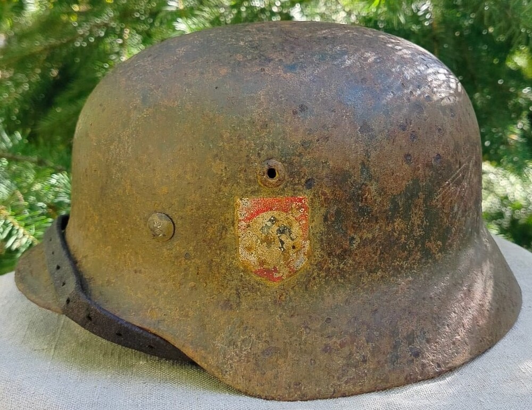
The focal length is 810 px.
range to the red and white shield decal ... 16.6 inches.
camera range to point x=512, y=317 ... 18.6 inches.
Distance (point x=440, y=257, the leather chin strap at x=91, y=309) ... 7.6 inches.
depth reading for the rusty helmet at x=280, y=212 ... 16.6 inches.
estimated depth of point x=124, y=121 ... 17.4 inches.
